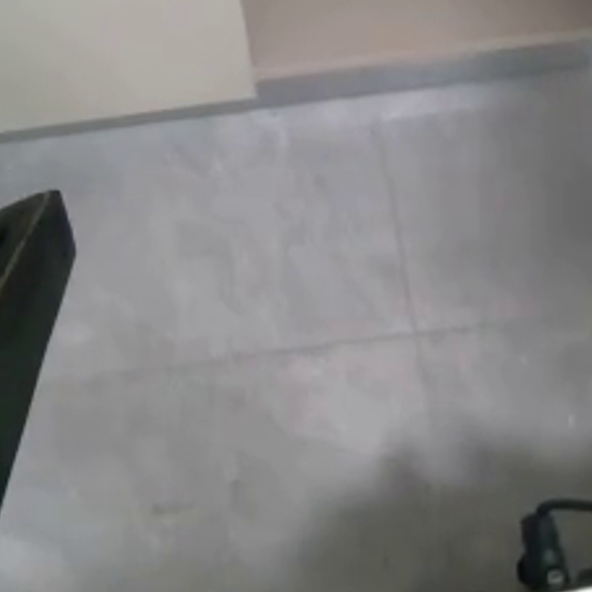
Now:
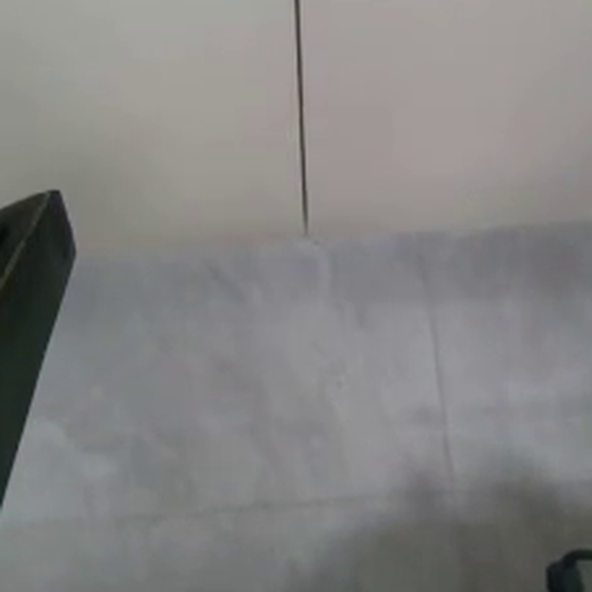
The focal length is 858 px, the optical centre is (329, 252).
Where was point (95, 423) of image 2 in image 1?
[70, 294]
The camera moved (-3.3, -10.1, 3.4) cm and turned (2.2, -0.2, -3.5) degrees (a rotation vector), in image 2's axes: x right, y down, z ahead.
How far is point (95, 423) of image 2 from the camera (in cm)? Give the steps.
Same point in image 1: (70, 294)
Lens distortion: small
Corrected for the turn = (70, 294) rotated by (-2.2, 0.2, 3.5) degrees = (70, 311)
Disparity in y = 311 - 423 = -112 px
Pixels from centre = 311 - 252 = 59 px
Depth = (focal length * move down - pixels from centre * move ahead) / disparity = (858 * (-10.1) - 59 * 3.4) / (-112) = (-8665.8 - 200.6) / (-112) = -8866.4 / (-112) = 79.2 cm
